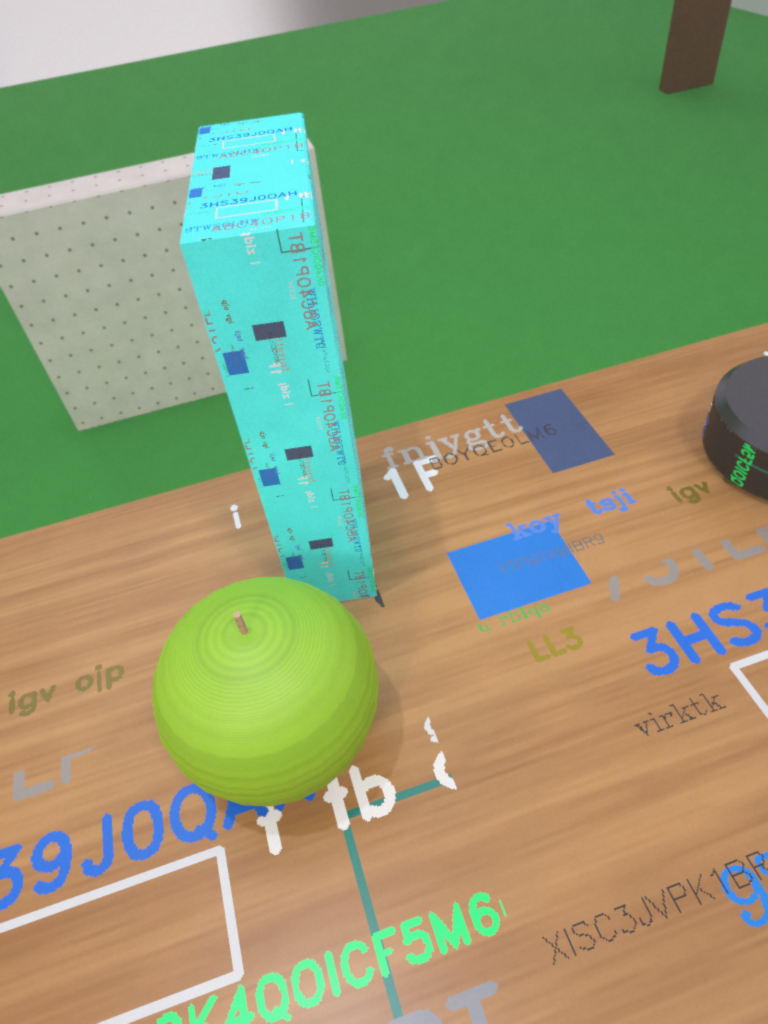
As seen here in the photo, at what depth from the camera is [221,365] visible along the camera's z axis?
0.23 metres

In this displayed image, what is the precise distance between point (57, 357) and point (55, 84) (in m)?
2.91

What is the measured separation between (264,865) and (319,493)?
0.14 m

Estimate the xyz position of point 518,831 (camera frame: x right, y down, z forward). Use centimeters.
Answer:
(4.9, 11.6, 25.9)

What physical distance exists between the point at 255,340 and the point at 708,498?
24.5 cm

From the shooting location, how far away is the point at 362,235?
88.72 inches

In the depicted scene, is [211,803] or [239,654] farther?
[211,803]

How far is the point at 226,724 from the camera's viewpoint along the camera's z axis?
0.740 ft

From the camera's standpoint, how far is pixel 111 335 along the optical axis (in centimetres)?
157.3

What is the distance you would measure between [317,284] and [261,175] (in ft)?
0.14

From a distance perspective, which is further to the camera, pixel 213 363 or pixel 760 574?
pixel 213 363

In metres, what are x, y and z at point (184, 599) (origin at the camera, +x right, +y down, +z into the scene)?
(-0.096, 0.042, 0.343)

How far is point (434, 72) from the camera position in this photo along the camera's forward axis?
10.586ft

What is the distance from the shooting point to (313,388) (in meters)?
0.24

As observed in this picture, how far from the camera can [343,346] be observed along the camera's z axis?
1779 mm

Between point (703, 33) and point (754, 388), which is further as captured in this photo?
point (703, 33)

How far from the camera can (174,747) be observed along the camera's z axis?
23.6 cm
